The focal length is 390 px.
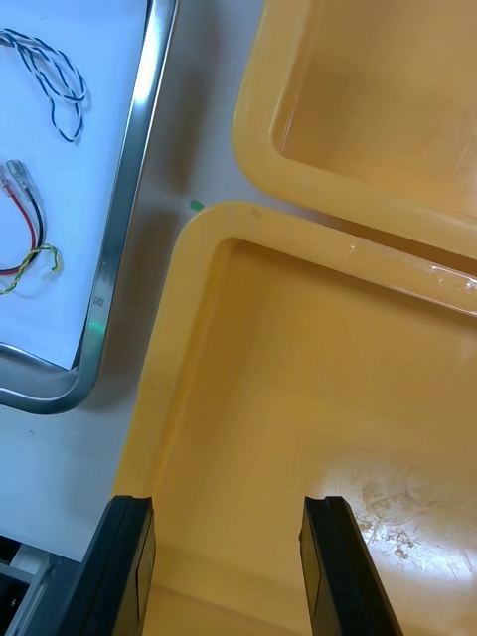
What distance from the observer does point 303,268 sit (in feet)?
0.74

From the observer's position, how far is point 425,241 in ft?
0.50

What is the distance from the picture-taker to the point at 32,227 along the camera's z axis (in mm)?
229

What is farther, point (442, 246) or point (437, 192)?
point (437, 192)

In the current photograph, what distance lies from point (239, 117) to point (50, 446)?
24.7 cm

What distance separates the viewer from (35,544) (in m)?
0.30

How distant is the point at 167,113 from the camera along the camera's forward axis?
0.21m

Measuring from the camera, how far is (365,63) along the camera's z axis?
0.638 ft

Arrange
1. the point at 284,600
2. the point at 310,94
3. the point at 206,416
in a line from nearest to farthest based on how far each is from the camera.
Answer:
the point at 310,94
the point at 206,416
the point at 284,600

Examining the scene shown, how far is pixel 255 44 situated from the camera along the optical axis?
0.14 m

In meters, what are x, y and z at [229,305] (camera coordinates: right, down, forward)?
(-0.001, -0.007, 0.234)

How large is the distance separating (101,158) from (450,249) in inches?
7.07

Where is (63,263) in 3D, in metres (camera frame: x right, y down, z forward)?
(-0.099, -0.032, 0.233)

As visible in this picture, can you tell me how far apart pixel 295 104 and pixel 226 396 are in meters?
0.17

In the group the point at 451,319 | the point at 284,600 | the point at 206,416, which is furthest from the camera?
the point at 284,600

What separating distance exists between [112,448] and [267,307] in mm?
146

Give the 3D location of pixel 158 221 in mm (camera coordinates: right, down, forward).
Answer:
(-41, -56, 227)

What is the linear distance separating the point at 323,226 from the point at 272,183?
0.085ft

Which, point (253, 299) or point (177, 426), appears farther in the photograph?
point (177, 426)

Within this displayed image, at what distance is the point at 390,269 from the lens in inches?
6.13

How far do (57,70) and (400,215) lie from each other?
190 mm

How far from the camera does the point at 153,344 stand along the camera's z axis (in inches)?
6.81

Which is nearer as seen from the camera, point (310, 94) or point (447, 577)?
point (310, 94)
